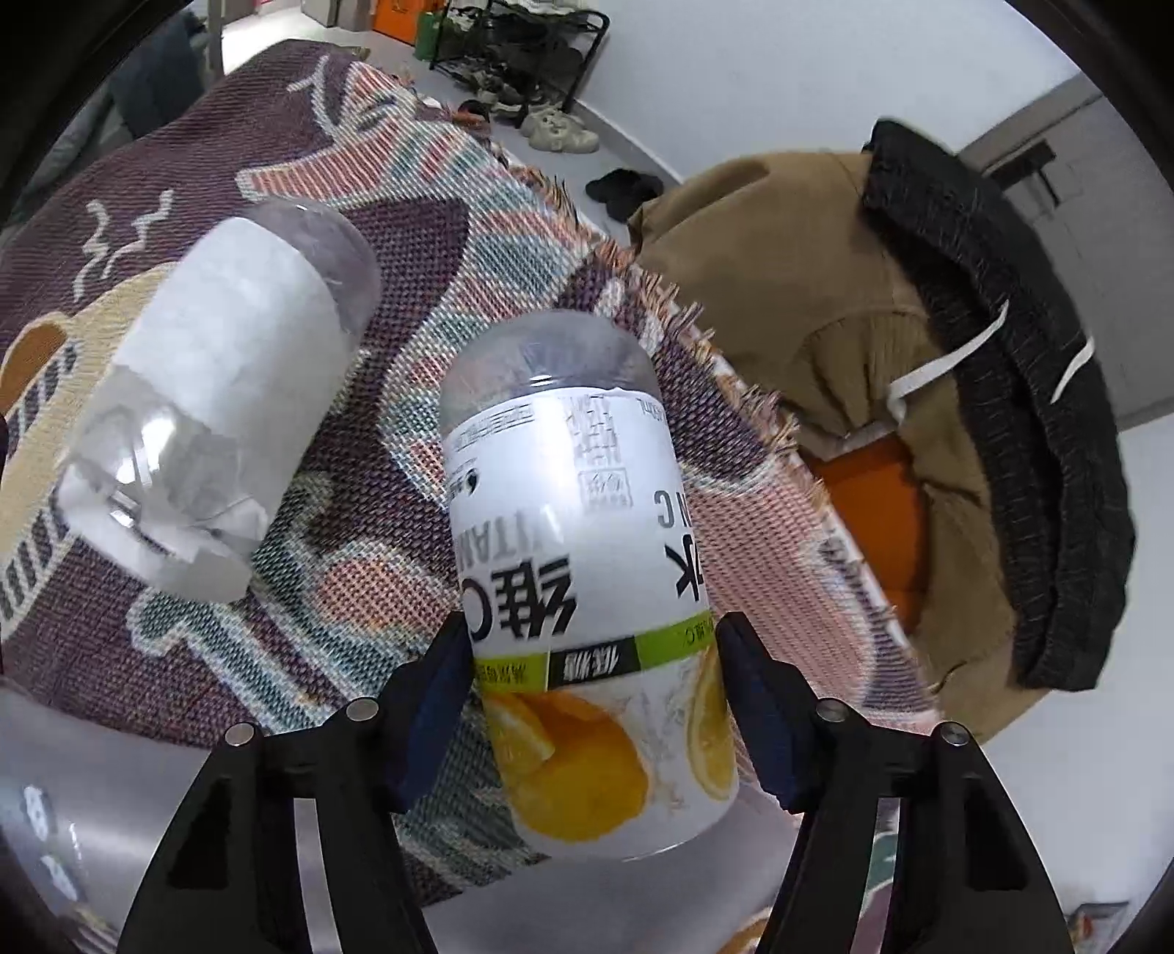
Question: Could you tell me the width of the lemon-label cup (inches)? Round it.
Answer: 2 inches

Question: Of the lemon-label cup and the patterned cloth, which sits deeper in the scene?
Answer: the patterned cloth

